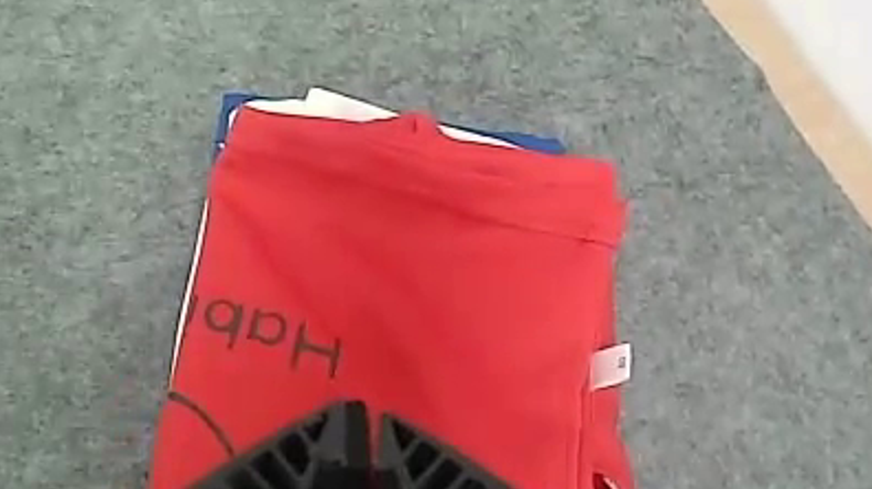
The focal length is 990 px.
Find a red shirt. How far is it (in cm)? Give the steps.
Location: (401, 313)
Endpoints: (184, 295), (614, 331)
Span in pixels = √((614 - 184)² + (331 - 295)²) = 432 px
True span ≈ 15.2 cm
Distance = focal length × true span / span in pixels = 990 × 15.2 / 432 = 34.8 cm
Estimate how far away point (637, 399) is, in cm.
41.2
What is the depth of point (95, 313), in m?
0.36
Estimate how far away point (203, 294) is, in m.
0.34
